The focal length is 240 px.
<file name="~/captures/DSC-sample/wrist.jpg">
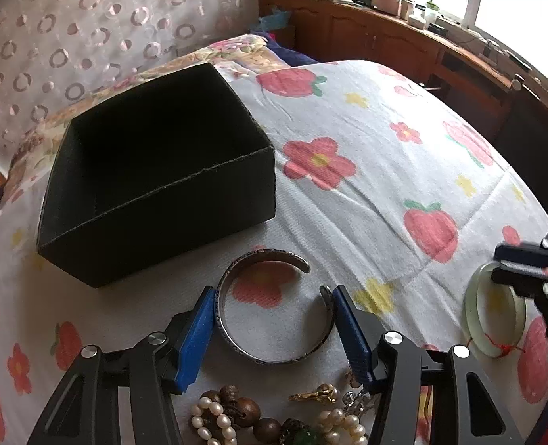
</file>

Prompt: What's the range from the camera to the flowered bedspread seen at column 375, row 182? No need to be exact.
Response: Roughly 169 mm.

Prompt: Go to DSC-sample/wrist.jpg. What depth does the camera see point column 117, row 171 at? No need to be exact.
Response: Roughly 172 mm.

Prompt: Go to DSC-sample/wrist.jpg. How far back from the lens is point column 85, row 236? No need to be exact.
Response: Roughly 87 mm.

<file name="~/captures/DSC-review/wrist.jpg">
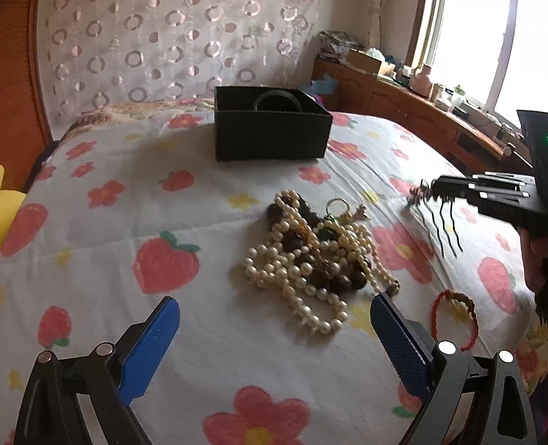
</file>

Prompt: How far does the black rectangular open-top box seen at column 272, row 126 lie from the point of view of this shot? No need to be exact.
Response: Roughly 243 mm.

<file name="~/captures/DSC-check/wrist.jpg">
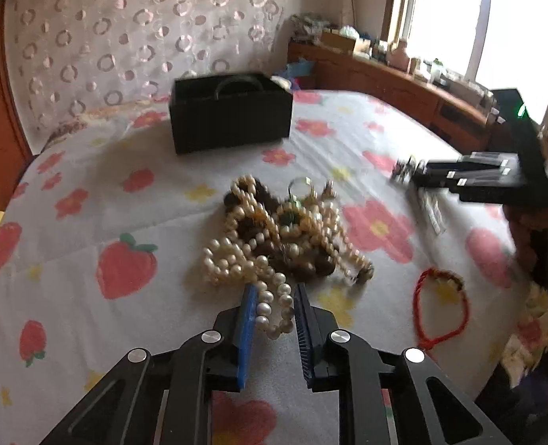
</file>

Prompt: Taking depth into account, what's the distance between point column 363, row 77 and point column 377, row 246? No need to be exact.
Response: Roughly 1664 mm.

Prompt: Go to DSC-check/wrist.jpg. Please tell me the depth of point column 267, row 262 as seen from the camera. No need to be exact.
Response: Roughly 146 mm.

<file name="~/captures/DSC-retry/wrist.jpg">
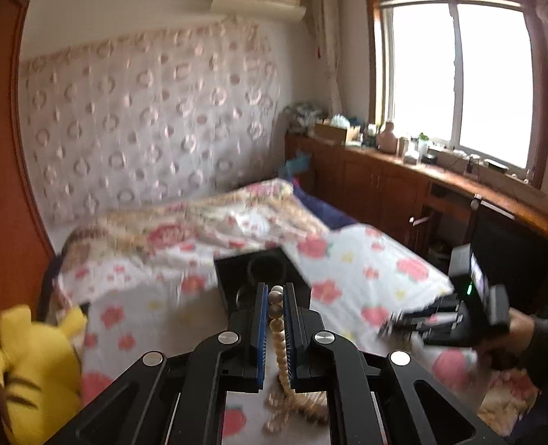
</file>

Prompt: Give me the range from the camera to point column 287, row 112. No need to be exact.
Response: Roughly 2277 mm.

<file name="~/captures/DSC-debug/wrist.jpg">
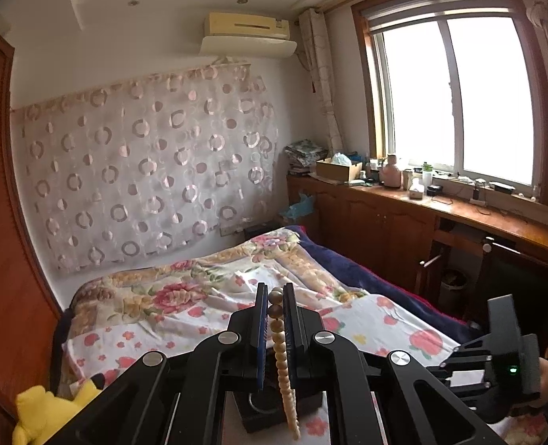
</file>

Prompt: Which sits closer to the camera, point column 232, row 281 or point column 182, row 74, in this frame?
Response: Point column 232, row 281.

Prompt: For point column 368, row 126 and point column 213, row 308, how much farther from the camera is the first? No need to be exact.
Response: Roughly 912 mm.

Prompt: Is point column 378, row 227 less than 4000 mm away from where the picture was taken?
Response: Yes.

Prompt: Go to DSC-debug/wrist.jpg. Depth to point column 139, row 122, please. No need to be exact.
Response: Roughly 1624 mm.

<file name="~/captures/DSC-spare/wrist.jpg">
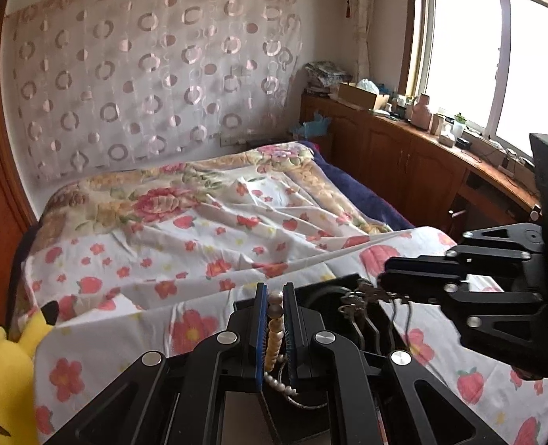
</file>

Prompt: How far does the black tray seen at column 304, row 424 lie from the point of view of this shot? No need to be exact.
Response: Roughly 153 mm.

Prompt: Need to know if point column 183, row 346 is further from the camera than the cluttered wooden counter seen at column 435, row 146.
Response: No.

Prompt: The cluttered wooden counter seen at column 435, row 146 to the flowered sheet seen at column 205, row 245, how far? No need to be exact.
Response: Roughly 1284 mm.

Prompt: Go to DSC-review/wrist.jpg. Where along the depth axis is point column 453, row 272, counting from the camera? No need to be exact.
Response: Roughly 182 mm.

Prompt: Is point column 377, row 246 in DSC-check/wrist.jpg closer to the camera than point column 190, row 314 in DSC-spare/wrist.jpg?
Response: Yes.

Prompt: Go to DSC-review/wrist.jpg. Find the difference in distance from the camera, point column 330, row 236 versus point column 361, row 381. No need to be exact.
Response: Roughly 64 mm.

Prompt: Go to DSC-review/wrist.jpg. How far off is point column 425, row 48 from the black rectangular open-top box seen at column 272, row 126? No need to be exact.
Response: Roughly 2176 mm.

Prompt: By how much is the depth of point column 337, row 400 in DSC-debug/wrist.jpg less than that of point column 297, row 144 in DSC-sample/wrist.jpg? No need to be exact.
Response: 139 mm.

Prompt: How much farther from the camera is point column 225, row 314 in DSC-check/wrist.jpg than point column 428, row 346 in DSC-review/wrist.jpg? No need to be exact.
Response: 27 mm.

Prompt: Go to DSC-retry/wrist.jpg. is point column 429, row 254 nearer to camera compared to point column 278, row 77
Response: Yes.

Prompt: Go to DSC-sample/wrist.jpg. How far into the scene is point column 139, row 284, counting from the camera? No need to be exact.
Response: Roughly 128 mm.

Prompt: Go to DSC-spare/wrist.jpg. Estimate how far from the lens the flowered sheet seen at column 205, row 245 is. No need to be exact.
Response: Roughly 689 mm.

